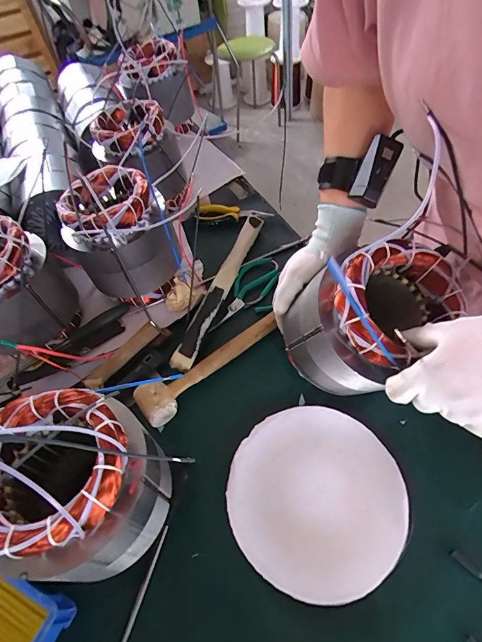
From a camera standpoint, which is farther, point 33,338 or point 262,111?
point 262,111

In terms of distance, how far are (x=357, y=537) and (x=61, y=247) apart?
0.656 metres

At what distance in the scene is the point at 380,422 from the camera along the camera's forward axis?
1.556 feet

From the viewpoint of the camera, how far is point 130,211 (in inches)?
19.41

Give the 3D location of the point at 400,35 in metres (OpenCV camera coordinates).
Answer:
(0.112, -0.201, 0.256)

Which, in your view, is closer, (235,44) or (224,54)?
(235,44)

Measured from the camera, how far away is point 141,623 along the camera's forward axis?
372 mm

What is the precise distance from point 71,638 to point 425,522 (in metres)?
0.389

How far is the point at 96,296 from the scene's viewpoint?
658 mm

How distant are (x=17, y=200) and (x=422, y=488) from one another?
0.847 meters

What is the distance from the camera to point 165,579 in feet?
1.282

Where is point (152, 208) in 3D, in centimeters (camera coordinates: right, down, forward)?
(-13.2, -16.7, 54.0)

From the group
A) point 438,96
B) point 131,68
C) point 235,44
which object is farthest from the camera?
point 235,44

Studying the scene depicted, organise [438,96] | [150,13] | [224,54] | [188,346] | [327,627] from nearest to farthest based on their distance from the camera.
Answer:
[438,96]
[327,627]
[188,346]
[150,13]
[224,54]

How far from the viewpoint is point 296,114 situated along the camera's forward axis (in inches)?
100.40

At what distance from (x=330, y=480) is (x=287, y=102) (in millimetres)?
2461

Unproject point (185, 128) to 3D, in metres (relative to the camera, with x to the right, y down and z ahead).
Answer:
(-0.142, -0.487, 0.919)

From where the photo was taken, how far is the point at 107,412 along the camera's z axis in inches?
13.14

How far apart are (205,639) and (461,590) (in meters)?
0.259

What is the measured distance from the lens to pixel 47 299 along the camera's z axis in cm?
53.0

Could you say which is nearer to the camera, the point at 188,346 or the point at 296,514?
the point at 296,514

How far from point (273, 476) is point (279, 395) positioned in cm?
11.3

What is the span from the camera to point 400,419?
47.3 centimetres
